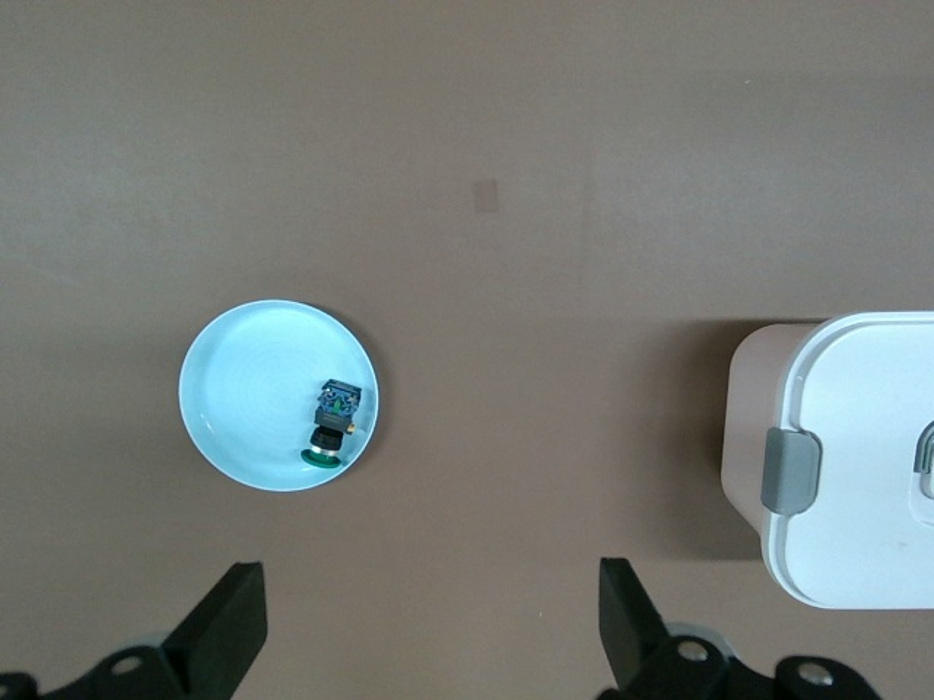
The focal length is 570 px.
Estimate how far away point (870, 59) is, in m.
0.517
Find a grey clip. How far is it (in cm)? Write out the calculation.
Location: (791, 470)
Opposite edges: (787, 516), (794, 431)
Span in the image = √((794 - 787)² + (516 - 431)²) = 85 px
Actual span ≈ 6.5 cm
Distance = focal length · actual span / span in the image = 570 · 6.5 / 85 = 43.6 cm
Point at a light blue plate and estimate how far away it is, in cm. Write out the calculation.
Location: (250, 385)
Opposite edges: (178, 396), (378, 396)
Span in the image = 378 - 178 = 200 px
Actual span ≈ 18.7 cm
Distance = focal length · actual span / span in the image = 570 · 18.7 / 200 = 53.3 cm
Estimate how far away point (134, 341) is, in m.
0.531
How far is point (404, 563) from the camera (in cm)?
57.8
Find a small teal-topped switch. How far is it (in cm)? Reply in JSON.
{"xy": [333, 423], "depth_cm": 52.1}
